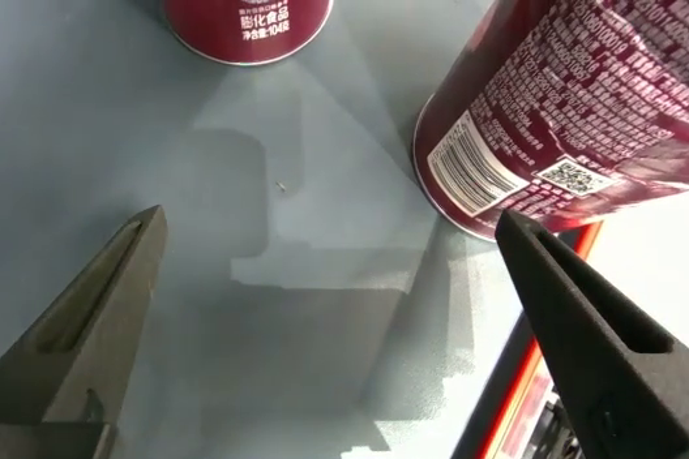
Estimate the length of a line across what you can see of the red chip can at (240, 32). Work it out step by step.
Physical size ≈ 5.6 cm
Edges: (174, 32), (319, 32)
Size in the image = 319 - 174 = 145 px
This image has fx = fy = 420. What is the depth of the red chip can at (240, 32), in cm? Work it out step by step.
Depth = focal length * physical size / size in the image = 420 * 5.6 / 145 = 16.2 cm
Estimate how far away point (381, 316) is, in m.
0.143
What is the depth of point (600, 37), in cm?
7.5
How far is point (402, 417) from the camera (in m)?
0.136
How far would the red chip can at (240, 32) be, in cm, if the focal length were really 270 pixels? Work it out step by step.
Depth = focal length * physical size / size in the image = 270 * 5.6 / 145 = 10.4 cm
